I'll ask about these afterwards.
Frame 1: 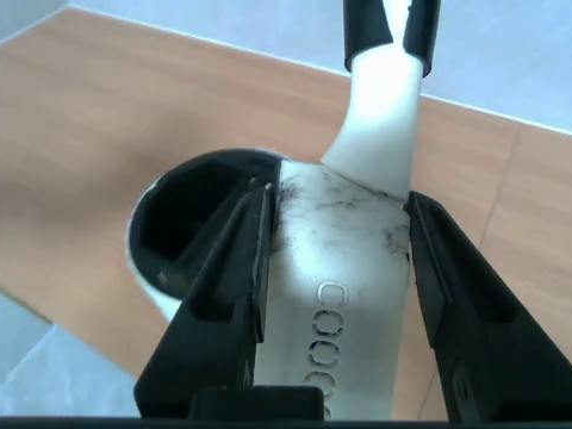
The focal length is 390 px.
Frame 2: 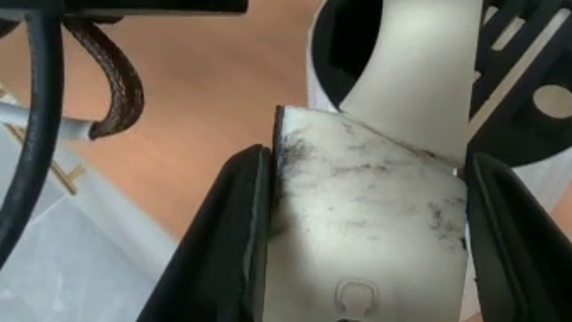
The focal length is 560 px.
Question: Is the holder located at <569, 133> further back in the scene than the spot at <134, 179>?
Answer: nope

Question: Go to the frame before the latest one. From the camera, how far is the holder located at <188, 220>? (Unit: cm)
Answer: 31.8

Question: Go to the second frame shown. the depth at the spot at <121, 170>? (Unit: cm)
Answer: 50.9

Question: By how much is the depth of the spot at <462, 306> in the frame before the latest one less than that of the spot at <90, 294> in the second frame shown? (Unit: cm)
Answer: 127.3

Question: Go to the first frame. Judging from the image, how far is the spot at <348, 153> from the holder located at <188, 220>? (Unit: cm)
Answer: 22.5

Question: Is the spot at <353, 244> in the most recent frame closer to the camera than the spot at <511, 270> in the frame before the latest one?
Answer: yep

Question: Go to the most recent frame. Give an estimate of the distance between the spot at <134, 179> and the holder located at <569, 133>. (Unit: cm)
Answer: 37.9

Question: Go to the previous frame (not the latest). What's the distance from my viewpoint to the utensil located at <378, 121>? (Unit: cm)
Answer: 11.4

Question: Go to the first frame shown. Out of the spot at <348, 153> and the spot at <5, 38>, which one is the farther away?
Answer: spot at <5, 38>

